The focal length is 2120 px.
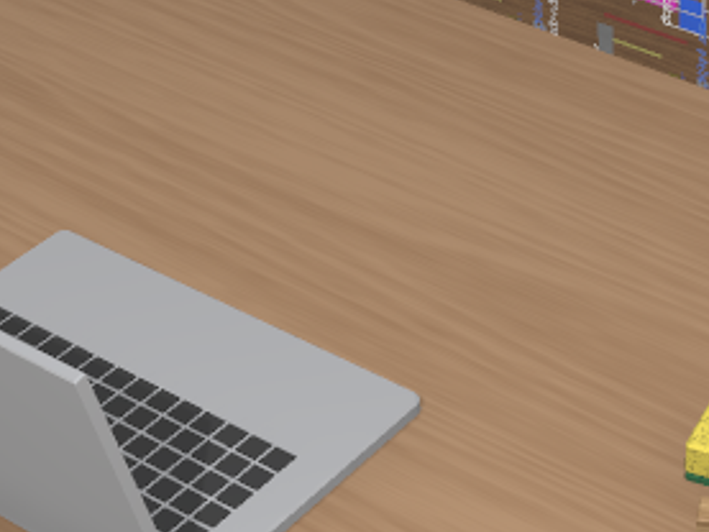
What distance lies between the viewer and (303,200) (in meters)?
1.504

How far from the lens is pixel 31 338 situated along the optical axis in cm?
138.3

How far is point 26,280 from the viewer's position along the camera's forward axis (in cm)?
143.6

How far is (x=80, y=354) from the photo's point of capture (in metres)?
1.366

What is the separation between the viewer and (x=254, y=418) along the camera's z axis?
1303 millimetres

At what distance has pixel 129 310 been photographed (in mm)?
1400

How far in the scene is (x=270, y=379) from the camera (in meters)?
1.331
